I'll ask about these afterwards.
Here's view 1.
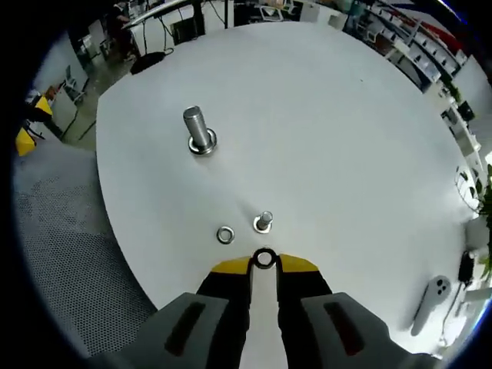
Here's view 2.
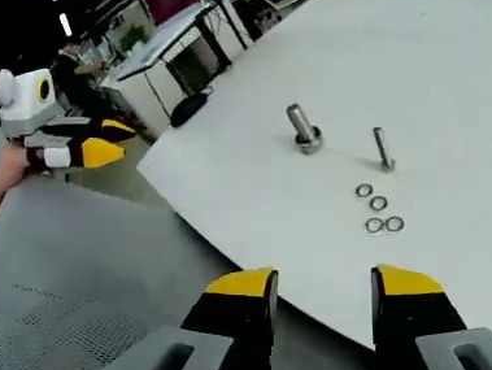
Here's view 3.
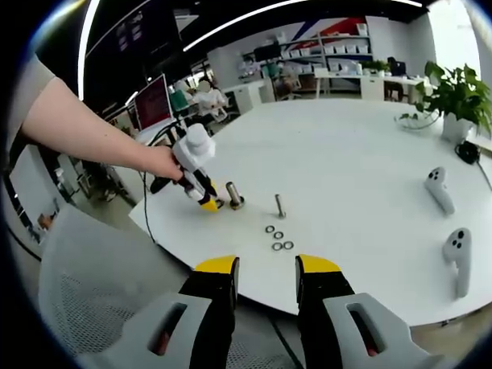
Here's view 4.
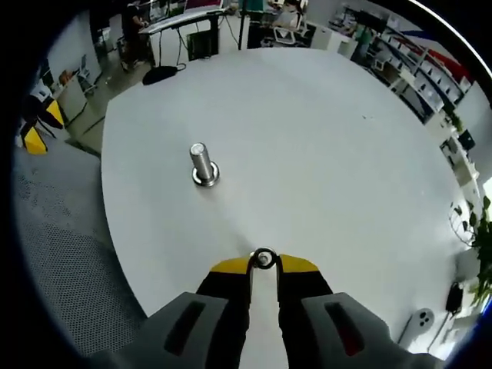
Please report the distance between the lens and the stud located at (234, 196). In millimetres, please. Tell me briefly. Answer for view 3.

382 millimetres or so.

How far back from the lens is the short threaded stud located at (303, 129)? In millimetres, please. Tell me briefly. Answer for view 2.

Looks like 328 millimetres.

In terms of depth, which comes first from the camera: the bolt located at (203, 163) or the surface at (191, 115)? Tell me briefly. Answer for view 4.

The bolt located at (203, 163).

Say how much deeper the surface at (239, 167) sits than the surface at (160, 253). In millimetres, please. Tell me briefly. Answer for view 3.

Close to 190 millimetres.

